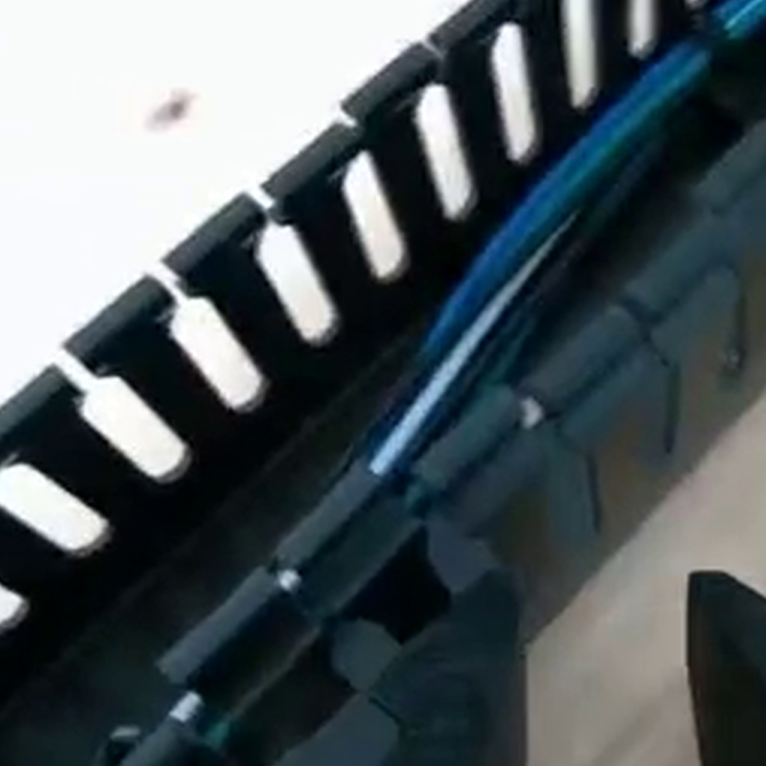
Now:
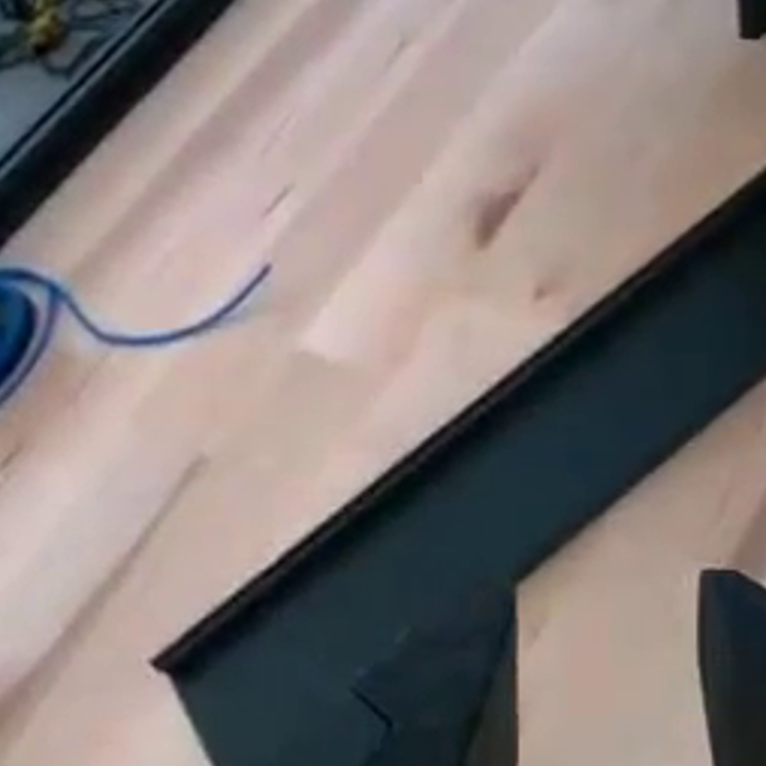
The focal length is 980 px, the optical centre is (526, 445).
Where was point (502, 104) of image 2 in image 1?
out of view
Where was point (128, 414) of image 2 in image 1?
out of view
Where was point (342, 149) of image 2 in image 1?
out of view
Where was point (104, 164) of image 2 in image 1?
out of view
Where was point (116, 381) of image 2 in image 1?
out of view
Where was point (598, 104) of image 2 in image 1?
out of view
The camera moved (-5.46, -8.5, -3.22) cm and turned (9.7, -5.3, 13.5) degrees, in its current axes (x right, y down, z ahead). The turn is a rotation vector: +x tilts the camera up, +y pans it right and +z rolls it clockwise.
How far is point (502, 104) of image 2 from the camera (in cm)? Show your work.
Same point in image 1: out of view, so can't triangulate
Depth by eye ≈ 37.0 cm
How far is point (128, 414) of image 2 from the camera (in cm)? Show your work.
Same point in image 1: out of view, so can't triangulate
Depth by eye ≈ 33.9 cm
